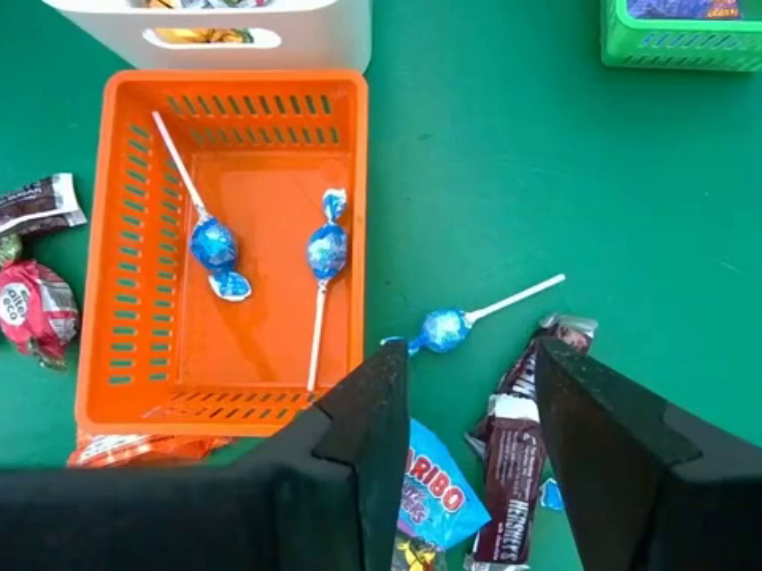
**If the camera pans steadily, which direction, right or left, keeps the orange tray at (194,359) in view the longest?**
left

**For someone looking through this camera's viewfinder, is the orange tray at (194,359) on their left or right?**
left

